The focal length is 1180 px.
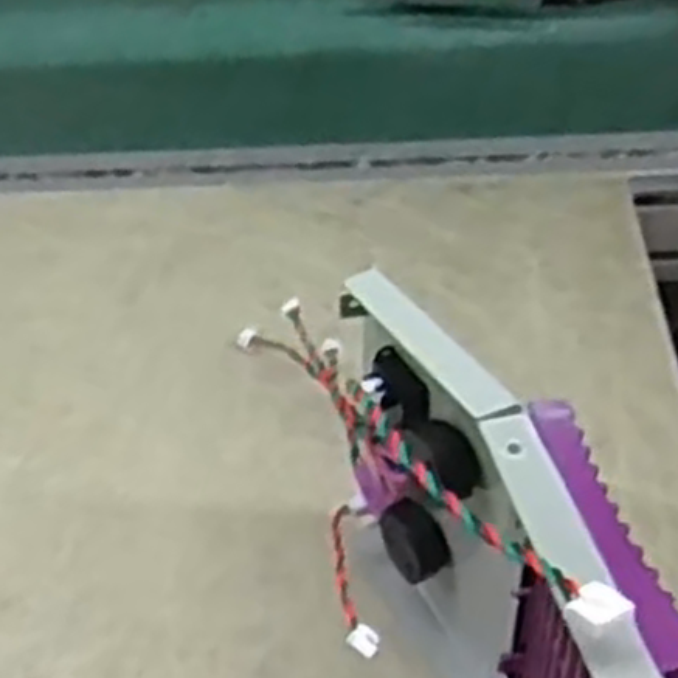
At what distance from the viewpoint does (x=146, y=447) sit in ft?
1.740

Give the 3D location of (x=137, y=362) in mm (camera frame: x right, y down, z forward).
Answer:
(-98, 11, 571)

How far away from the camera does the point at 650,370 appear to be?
1.836ft

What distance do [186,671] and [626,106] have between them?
0.448 meters

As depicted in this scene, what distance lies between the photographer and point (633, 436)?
20.85 inches

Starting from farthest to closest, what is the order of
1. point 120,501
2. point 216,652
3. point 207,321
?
point 207,321
point 120,501
point 216,652

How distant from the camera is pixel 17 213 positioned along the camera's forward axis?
2.188ft

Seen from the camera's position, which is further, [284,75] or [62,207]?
[284,75]

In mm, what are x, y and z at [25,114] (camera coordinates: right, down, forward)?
(-204, -146, 763)

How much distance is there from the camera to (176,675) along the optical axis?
443mm

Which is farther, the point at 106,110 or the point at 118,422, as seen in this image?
the point at 106,110

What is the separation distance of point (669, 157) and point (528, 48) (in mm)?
139

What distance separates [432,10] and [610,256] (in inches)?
10.92

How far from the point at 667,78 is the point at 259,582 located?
44.0 centimetres

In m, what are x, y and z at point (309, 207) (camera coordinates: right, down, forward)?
(-0.017, -0.073, 0.658)

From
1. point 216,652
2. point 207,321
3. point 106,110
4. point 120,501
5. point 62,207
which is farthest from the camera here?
point 106,110

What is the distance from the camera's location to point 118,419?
545 millimetres

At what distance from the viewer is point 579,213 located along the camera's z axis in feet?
2.126

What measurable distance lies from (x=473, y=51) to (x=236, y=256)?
256 mm

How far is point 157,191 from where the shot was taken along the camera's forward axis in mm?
678

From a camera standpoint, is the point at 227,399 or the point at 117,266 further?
the point at 117,266

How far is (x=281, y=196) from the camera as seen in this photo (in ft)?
2.198

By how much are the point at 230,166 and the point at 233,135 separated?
47mm
